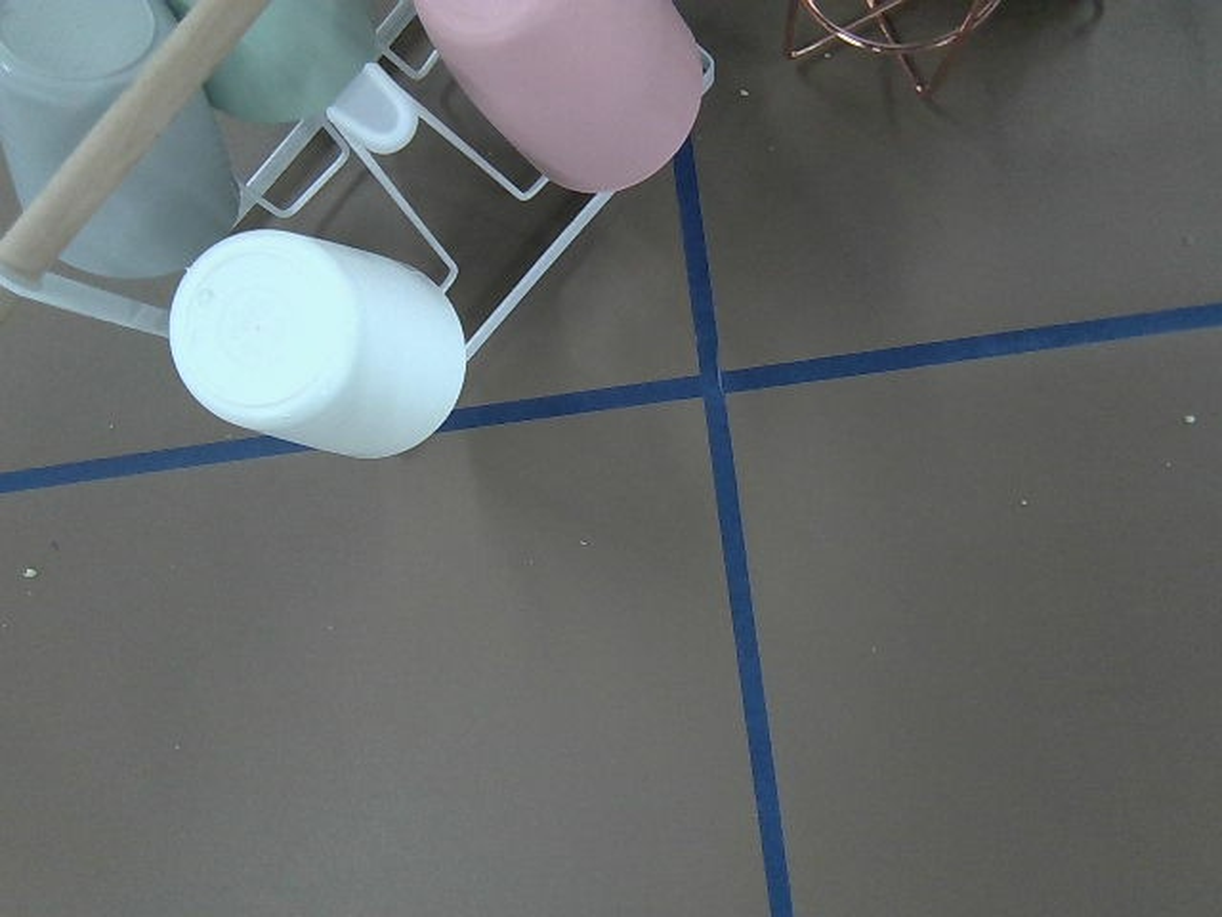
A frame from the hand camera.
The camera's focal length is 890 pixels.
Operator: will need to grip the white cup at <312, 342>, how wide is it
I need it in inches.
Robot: Close to 2.4 inches.
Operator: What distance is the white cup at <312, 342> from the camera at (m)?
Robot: The camera is 0.250 metres from the white cup at <312, 342>.
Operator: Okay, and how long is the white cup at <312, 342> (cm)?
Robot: Around 9.9 centimetres, longest side.
